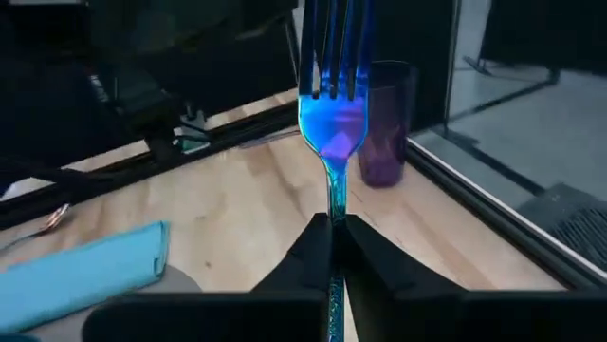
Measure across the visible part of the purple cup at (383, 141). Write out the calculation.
Physical size ≈ 16.9 cm
Endpoints: (377, 186), (396, 60)
Size in pixels = √((396 − 377)² + (186 − 60)²) = 127 px
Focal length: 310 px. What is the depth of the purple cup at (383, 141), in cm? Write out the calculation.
Depth = focal length × physical size / size in pixels = 310 × 16.9 / 127 = 41.3 cm
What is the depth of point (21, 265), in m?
0.439
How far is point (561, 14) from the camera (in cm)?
205.9
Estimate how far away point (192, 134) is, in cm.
62.8
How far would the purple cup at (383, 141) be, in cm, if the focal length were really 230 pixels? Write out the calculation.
Depth = focal length × physical size / size in pixels = 230 × 16.9 / 127 = 30.6 cm
